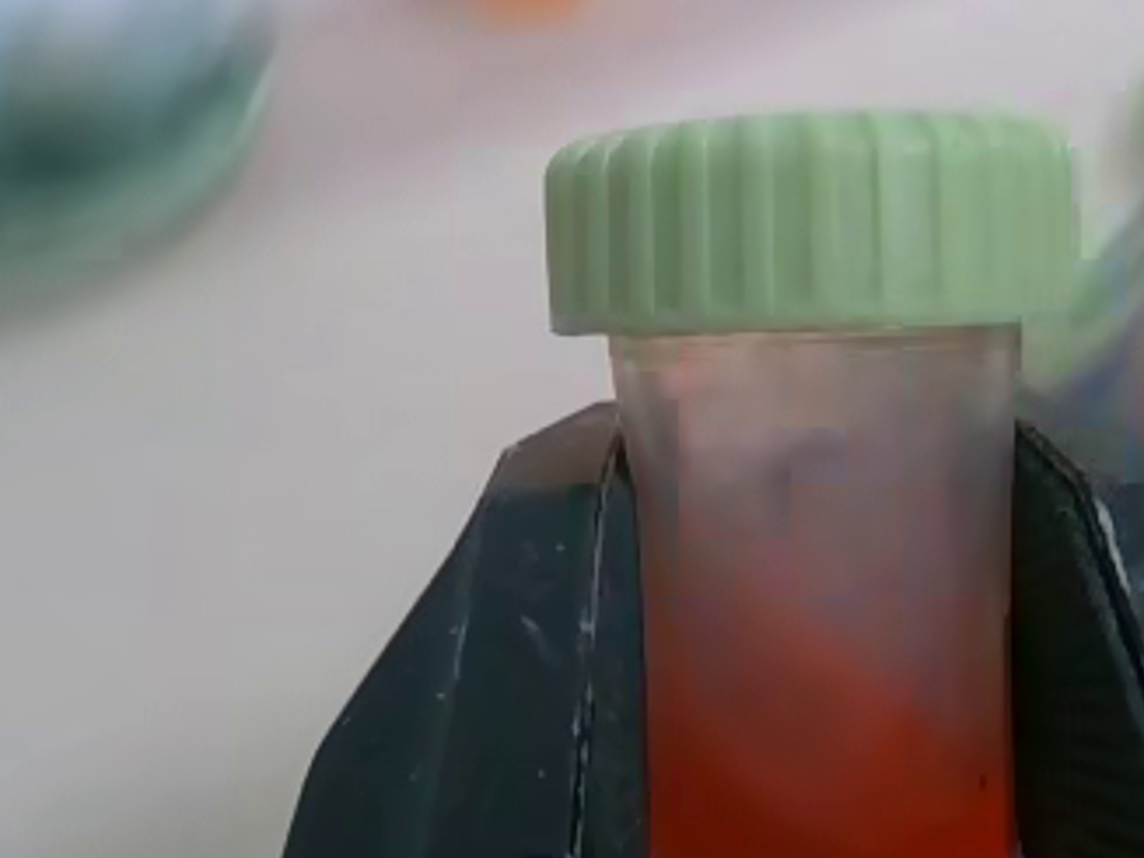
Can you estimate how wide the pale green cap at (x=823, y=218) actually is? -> Close to 0.012m.
